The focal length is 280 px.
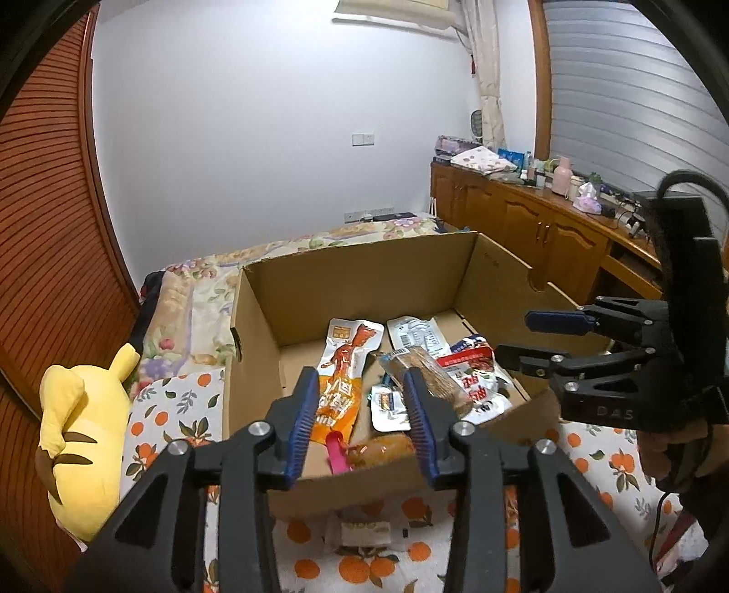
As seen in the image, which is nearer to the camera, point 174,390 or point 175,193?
point 174,390

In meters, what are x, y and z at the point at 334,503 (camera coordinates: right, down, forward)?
(-0.020, 0.136, 0.155)

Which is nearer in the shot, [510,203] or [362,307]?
[362,307]

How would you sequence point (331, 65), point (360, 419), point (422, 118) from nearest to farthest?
point (360, 419) → point (331, 65) → point (422, 118)

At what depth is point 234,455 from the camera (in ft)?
0.20

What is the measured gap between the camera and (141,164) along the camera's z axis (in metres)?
1.25

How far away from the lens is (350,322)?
0.35m

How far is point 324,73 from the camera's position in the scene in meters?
1.40

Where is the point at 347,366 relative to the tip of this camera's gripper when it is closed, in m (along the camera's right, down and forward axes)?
(-0.017, 0.035, 0.174)

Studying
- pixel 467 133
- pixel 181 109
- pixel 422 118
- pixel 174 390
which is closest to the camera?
pixel 174 390

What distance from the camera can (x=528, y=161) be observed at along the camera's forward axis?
4.867ft

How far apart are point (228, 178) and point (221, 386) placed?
5.780 feet

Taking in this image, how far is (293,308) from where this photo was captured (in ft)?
1.07

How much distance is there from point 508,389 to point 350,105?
1987 millimetres

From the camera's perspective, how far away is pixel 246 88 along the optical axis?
1.28 meters

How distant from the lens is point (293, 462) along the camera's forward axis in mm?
70

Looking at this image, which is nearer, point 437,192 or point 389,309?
point 389,309

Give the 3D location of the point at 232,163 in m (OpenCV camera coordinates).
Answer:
(-0.866, -0.929, 1.548)

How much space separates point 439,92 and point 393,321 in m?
2.21

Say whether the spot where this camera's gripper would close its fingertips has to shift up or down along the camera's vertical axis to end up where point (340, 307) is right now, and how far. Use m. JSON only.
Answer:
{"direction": "up", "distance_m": 0.030}

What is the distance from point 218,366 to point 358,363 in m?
0.52

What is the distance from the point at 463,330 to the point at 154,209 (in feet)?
6.75

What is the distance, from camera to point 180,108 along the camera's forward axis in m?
1.17

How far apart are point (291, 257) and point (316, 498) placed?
0.774ft

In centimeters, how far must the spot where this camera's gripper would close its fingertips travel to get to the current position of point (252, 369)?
12.4

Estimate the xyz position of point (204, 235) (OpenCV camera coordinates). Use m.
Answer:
(-1.135, -0.487, 1.740)

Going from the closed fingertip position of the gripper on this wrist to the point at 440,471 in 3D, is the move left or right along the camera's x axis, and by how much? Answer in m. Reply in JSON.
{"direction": "right", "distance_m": 0.021}
